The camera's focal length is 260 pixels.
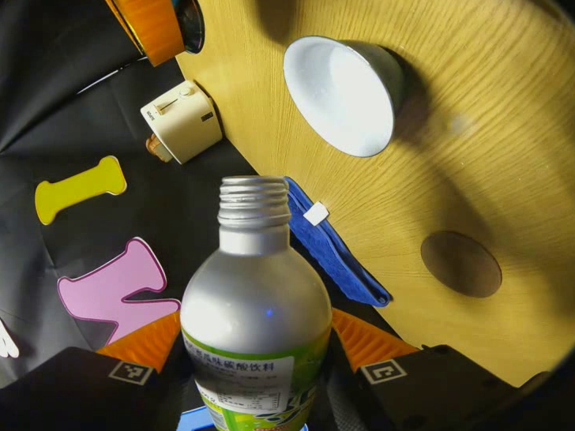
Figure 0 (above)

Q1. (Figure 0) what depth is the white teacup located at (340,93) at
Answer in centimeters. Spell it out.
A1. Fourteen centimetres

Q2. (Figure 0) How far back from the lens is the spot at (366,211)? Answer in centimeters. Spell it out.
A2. Thirty-three centimetres

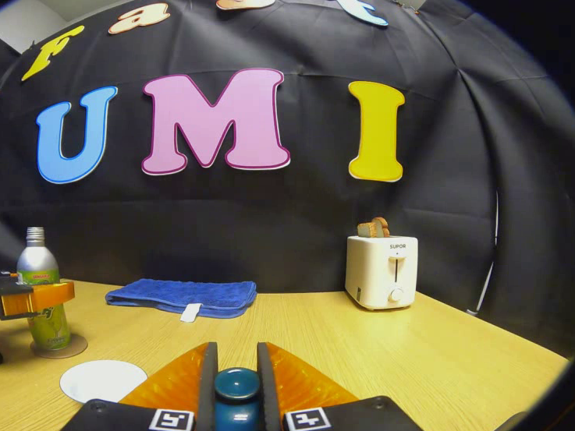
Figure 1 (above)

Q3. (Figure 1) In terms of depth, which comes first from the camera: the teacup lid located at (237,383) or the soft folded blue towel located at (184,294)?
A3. The teacup lid

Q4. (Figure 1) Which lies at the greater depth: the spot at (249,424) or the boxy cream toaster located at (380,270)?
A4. The boxy cream toaster located at (380,270)

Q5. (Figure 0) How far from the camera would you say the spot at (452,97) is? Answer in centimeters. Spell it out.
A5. Eleven centimetres

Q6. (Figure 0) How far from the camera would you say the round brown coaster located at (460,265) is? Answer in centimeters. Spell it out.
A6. Twenty-two centimetres

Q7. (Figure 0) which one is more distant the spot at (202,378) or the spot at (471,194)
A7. The spot at (471,194)

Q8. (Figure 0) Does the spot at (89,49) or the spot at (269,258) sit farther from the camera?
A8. The spot at (89,49)

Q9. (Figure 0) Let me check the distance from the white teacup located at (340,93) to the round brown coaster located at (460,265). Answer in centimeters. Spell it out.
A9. Twenty-two centimetres

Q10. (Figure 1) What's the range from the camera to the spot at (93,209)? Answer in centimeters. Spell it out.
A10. Fifty-six centimetres

